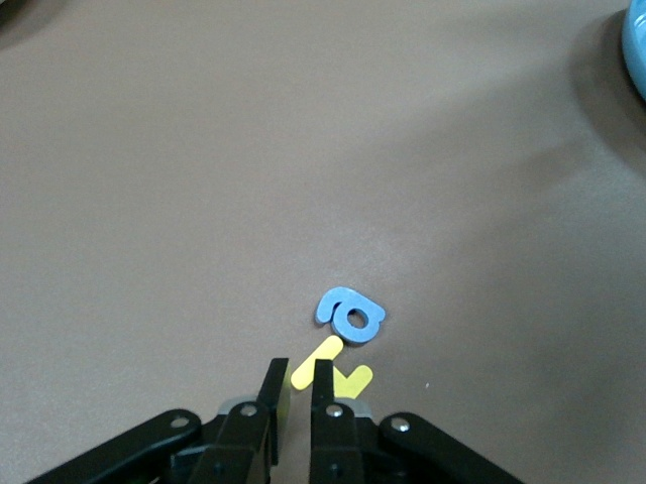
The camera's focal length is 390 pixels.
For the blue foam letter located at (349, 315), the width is 0.034 metres.
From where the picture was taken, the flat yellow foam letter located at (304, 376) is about 0.191 metres away.
